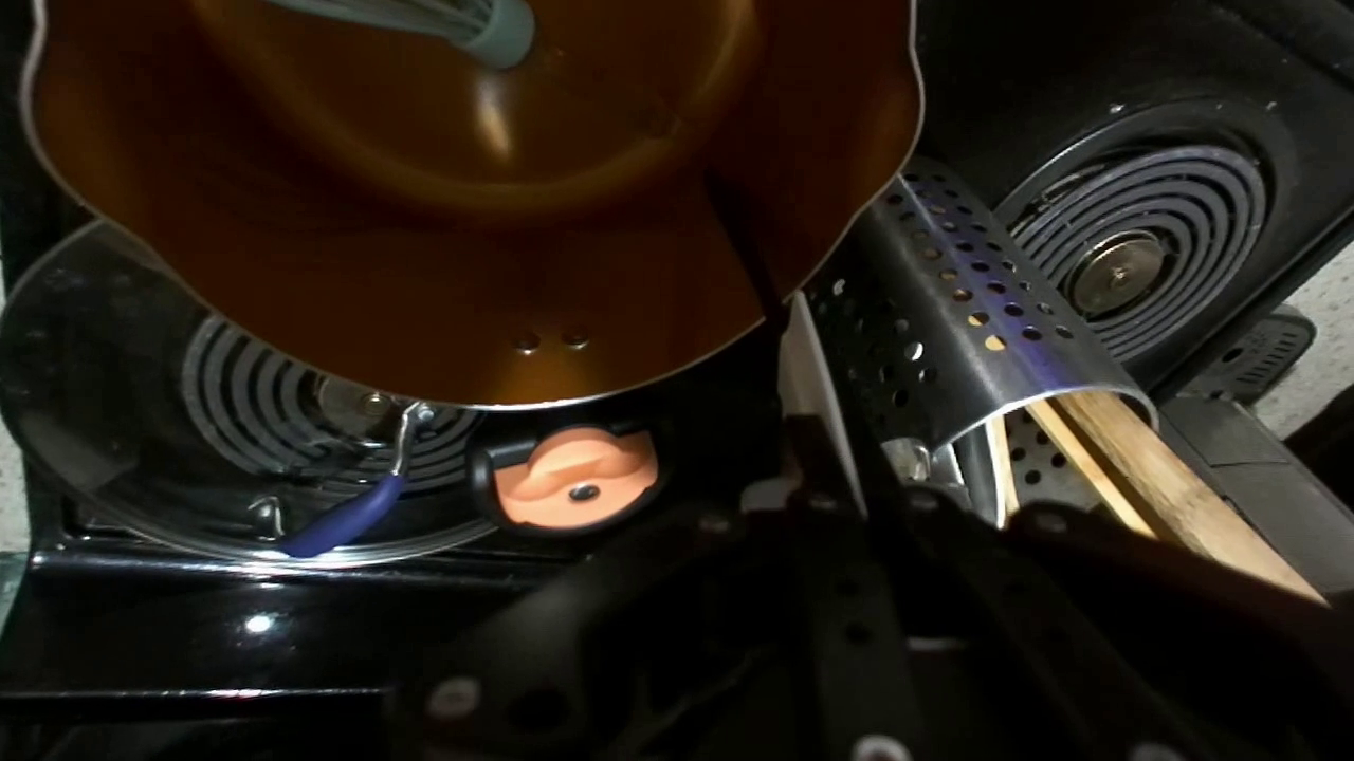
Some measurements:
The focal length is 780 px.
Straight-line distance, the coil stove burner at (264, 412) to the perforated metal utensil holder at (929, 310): 35.6 cm.
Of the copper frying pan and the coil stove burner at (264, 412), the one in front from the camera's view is the copper frying pan.
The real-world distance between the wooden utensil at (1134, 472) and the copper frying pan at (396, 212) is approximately 33.8 cm.
